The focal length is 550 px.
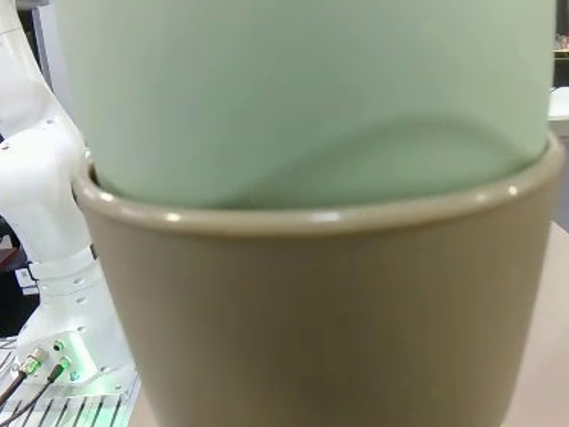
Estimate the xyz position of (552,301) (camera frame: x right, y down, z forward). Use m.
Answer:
(0.326, 0.103, 0.604)

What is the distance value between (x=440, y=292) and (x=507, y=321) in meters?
0.017

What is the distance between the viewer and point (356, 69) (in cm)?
5.5

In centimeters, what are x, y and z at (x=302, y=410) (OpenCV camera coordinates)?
(0.2, 2.6, 7.0)

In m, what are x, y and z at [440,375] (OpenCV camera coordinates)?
(0.021, 0.022, 0.070)

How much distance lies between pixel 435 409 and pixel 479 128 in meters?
0.040

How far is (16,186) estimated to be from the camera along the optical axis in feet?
2.246

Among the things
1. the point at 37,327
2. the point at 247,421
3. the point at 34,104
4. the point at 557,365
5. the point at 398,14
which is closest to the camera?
the point at 398,14

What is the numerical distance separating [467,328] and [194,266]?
0.035m

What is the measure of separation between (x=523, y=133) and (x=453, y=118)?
0.012m

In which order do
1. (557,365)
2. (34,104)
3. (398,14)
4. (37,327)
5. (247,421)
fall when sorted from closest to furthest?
(398,14) → (247,421) → (557,365) → (34,104) → (37,327)

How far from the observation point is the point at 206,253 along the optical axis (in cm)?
6.0

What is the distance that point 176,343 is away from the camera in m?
0.071

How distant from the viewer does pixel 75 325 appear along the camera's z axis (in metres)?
0.788

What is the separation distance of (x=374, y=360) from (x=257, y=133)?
0.102ft

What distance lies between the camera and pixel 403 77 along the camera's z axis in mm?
56

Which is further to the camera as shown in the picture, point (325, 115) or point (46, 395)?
point (46, 395)

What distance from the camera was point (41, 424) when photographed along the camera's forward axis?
0.718 meters

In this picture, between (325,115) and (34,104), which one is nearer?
(325,115)

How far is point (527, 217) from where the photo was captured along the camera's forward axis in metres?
0.063

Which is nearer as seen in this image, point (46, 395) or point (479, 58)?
point (479, 58)

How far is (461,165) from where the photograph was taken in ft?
0.199

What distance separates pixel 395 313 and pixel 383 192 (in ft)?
0.047
